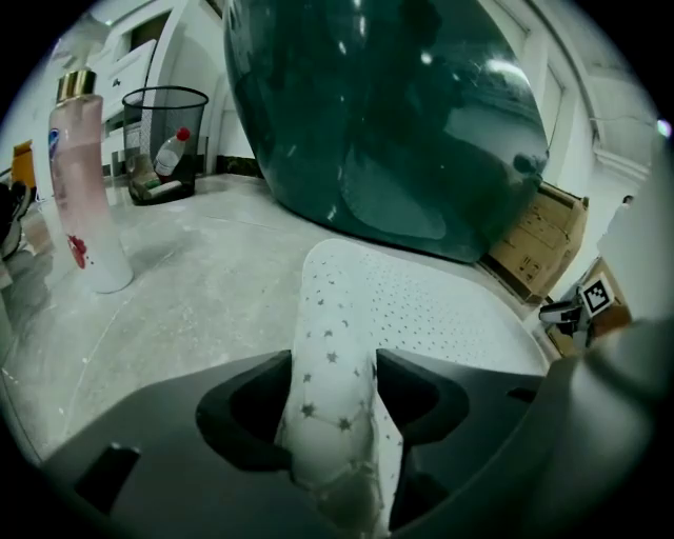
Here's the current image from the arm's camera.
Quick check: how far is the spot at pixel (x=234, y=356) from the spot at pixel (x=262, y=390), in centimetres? 4.8
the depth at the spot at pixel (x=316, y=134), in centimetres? 21.1
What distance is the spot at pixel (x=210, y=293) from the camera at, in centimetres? 13.5
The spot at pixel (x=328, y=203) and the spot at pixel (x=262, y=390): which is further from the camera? spot at pixel (x=328, y=203)
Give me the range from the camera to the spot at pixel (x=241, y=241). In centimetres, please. 22.1
